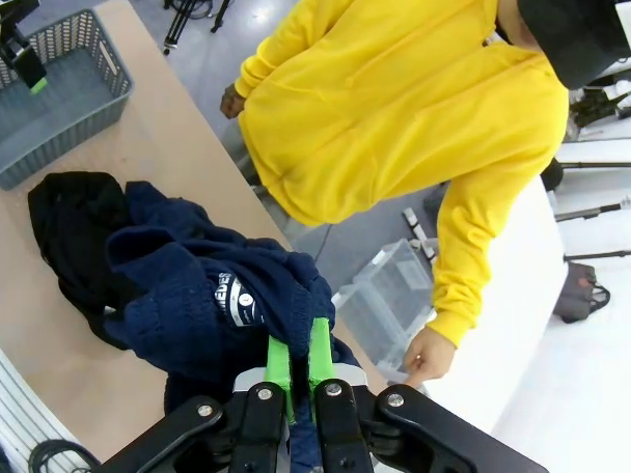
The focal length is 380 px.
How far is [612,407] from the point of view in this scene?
122.8 centimetres

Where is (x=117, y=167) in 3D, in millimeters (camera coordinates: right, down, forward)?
(-374, -133, 643)

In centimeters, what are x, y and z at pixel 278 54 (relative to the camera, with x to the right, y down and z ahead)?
(-7.8, -38.3, 73.1)

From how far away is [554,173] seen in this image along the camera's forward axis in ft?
8.530

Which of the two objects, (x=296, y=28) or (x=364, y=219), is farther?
(x=364, y=219)

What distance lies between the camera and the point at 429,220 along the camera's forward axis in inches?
92.70

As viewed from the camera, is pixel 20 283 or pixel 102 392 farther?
pixel 102 392

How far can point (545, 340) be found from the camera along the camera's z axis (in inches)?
75.47

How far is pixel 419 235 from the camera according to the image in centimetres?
224.8

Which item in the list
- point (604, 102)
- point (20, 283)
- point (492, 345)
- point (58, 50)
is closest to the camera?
point (20, 283)

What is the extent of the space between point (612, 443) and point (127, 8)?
2248mm

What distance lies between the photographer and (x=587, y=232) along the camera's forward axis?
2.370 meters

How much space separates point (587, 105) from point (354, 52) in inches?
225.76

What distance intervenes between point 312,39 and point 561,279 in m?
1.638

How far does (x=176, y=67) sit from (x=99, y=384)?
4.966 feet

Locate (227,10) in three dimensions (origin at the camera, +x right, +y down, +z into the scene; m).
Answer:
(-0.480, -1.238, 1.780)

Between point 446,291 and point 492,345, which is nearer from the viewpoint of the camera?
point 446,291

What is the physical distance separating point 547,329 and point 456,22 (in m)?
2.116

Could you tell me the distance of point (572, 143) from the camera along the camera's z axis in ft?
11.233

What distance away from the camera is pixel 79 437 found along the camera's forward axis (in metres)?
0.528

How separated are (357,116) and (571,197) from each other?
311.7 centimetres

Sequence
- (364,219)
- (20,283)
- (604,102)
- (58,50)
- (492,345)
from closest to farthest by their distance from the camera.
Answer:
1. (20,283)
2. (58,50)
3. (492,345)
4. (364,219)
5. (604,102)

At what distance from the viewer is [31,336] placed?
1.696 ft
